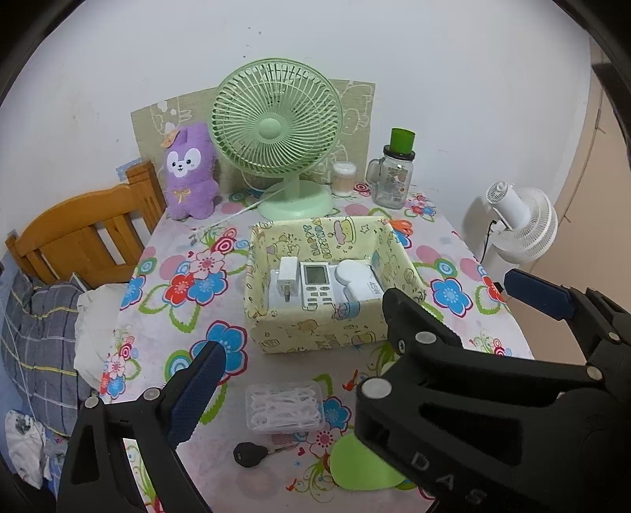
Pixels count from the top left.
Operator: Which is closer: the spot at pixel (232, 156), the spot at pixel (233, 347)?
Robot: That would be the spot at pixel (233, 347).
Operator: From this vantage point, how far off is the spot at pixel (480, 126)?
Robot: About 0.513 m from the camera.
Operator: How far is the spot at pixel (168, 259) from where the picture was taken?
Robot: I'd estimate 0.413 m.
Operator: Can you tell how far the spot at pixel (451, 236) is from the camera?
Robot: 0.480 m.
Operator: So how far away from us is the spot at pixel (187, 266) in this picture?
Robot: Close to 0.402 m.
Operator: What's the distance between the spot at pixel (168, 259) and the spot at pixel (113, 242)?
Robot: The distance is about 0.392 m.
